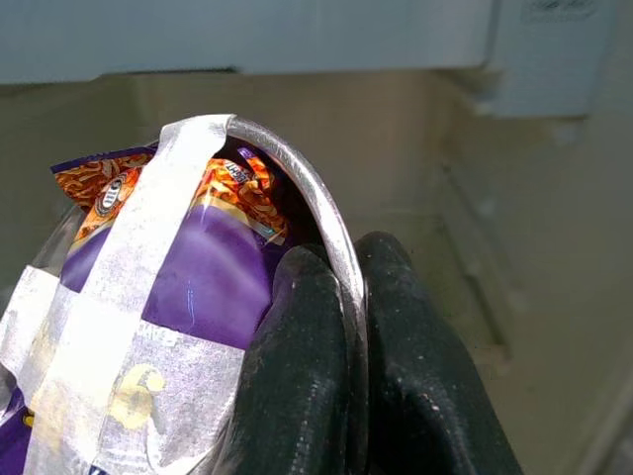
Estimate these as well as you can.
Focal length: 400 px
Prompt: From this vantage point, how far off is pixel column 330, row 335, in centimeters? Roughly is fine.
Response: Approximately 6 cm.

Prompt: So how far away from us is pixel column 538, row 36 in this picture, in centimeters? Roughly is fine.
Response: Approximately 16 cm.

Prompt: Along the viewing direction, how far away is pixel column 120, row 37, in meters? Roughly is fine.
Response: Approximately 0.18 m.

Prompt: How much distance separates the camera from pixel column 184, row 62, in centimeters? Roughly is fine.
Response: Approximately 19 cm.

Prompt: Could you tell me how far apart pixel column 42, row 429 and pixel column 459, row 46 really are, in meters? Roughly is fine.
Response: Approximately 0.20 m.

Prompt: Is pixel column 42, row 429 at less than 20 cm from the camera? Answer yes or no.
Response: Yes.

